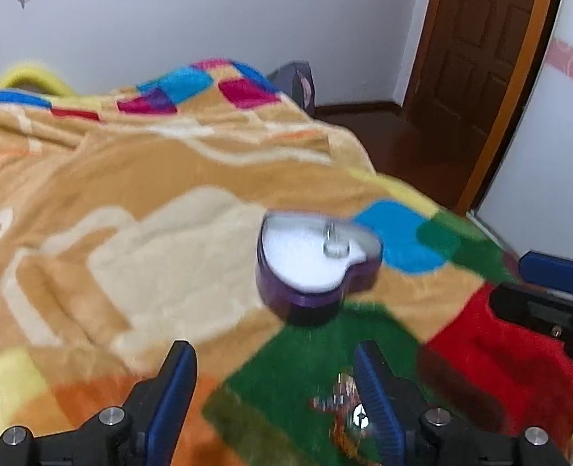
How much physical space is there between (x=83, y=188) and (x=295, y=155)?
0.856 feet

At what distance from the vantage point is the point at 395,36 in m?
1.796

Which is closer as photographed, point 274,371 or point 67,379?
point 67,379

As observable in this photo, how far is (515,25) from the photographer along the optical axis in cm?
124.1

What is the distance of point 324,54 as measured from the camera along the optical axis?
65.15 inches

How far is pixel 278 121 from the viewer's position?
66.5 centimetres

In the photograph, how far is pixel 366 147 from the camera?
1.746m

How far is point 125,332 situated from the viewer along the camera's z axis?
0.217 metres

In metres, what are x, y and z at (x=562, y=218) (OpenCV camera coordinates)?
(0.924, -0.071, 0.904)

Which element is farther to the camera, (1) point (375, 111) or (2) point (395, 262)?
(1) point (375, 111)

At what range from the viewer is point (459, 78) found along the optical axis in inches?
65.92

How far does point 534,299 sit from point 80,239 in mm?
330

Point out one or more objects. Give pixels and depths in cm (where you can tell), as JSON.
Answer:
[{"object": "blanket", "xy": [139, 247], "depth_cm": 28.1}, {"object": "purple heart-shaped jewelry box", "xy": [319, 264], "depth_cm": 25.1}, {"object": "beaded bracelet", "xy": [349, 417]}, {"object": "wooden door", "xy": [491, 8], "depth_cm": 130.7}]

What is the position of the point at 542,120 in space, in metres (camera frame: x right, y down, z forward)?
(0.833, -0.384, 0.877)

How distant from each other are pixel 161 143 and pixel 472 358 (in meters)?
0.368

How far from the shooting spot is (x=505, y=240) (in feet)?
3.763

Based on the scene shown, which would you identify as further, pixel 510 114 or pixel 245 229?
pixel 510 114

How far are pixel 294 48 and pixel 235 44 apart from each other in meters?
0.317
